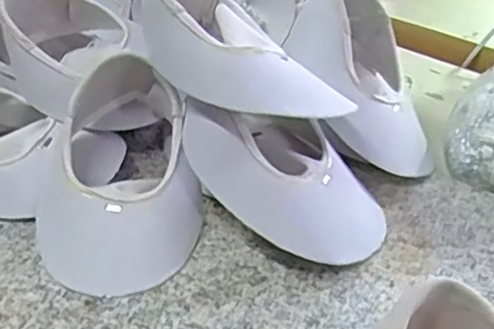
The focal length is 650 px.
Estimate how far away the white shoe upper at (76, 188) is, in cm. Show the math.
Endpoints: (123, 51), (121, 295)
Physical size ≈ 15.9 cm
Size in the image = √((123 - 121)² + (295 - 51)²) = 244 px
Depth = focal length × physical size / size in the image = 650 × 15.9 / 244 = 42.4 cm
